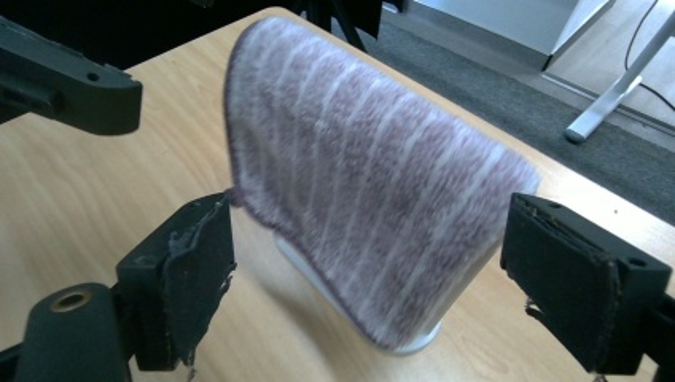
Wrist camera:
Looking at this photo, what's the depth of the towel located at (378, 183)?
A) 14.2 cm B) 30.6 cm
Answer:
A
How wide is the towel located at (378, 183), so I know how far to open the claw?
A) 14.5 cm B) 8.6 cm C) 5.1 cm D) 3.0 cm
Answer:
A
